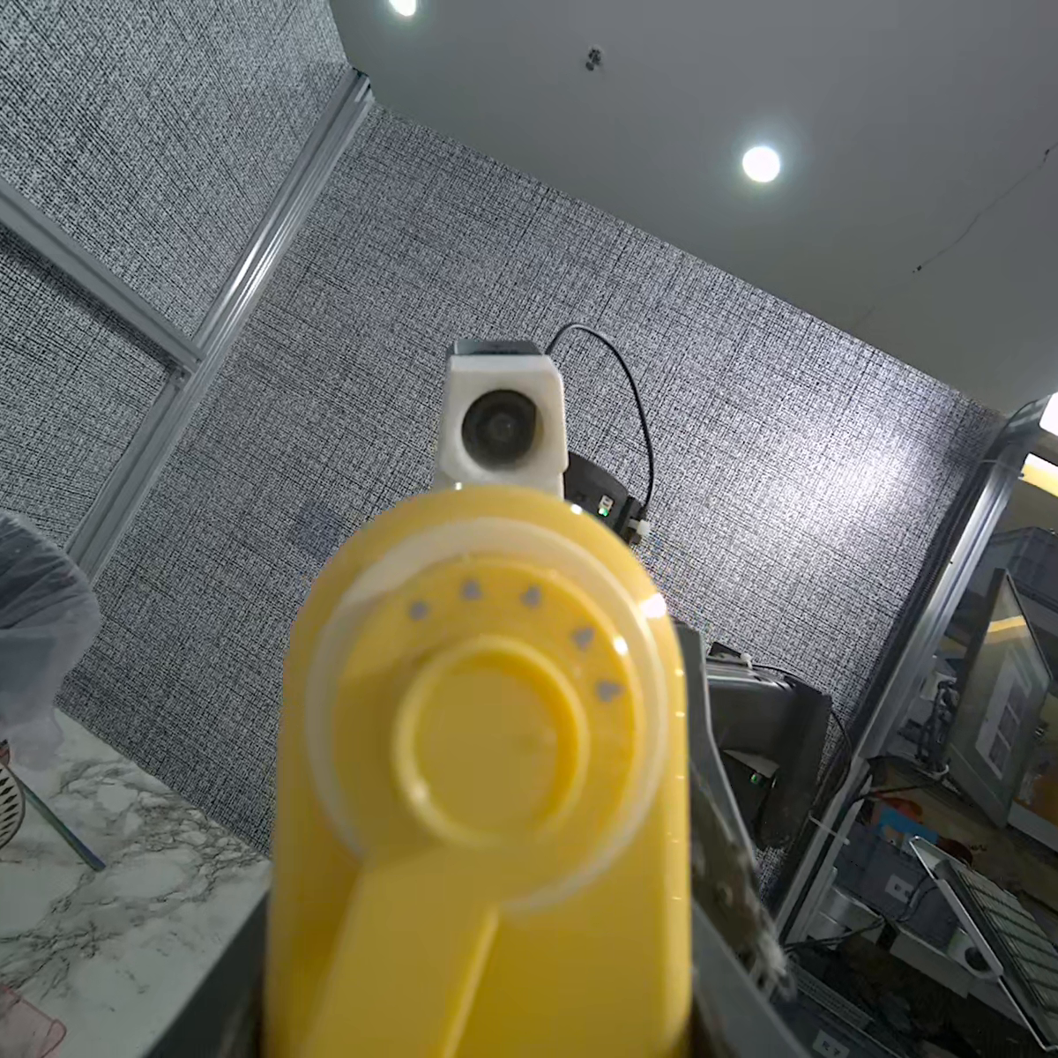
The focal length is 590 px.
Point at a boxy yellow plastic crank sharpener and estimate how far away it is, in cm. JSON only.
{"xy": [472, 648], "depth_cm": 6.1}
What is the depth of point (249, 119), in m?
0.748
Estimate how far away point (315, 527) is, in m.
0.806
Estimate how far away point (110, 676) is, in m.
0.803
